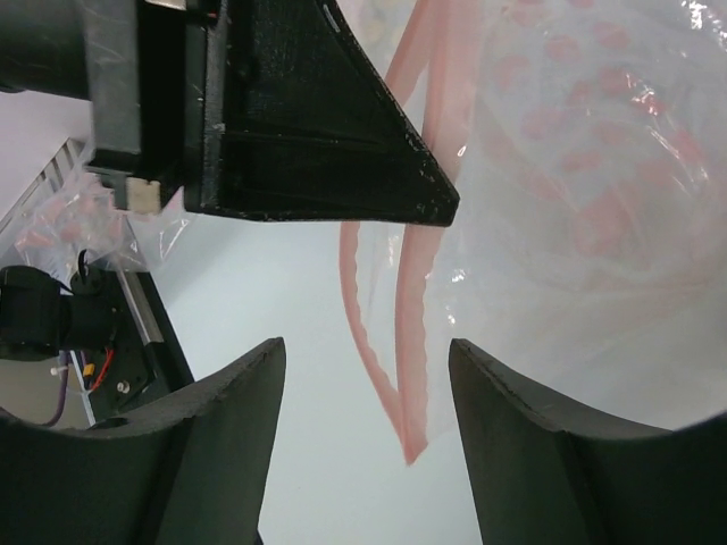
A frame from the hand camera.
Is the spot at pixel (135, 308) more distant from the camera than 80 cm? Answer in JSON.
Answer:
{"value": false}
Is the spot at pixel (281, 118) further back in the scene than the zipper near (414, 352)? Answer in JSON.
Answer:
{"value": false}
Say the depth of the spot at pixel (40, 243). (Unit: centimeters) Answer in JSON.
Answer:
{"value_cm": 52.2}
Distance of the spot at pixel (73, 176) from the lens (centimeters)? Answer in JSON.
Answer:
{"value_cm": 56.2}
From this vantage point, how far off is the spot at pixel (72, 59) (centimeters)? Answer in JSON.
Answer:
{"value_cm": 10.1}
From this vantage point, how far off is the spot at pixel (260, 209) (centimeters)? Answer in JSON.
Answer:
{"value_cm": 12.7}
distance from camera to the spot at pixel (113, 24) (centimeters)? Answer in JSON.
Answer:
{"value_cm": 8.9}
